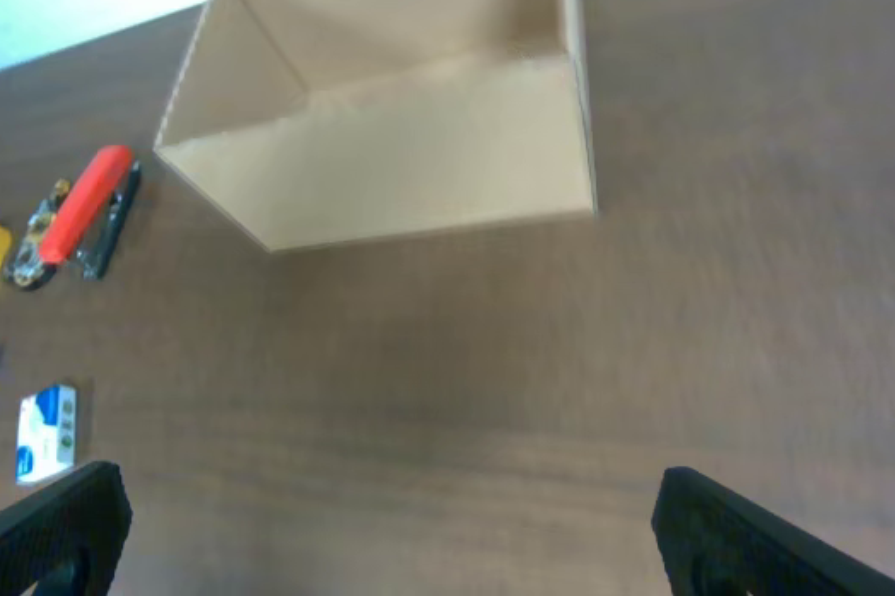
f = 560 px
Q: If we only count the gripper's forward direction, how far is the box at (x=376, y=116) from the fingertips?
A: 16.9 cm
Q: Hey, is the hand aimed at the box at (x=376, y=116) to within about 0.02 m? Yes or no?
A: No
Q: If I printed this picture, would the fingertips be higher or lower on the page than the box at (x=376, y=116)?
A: Lower
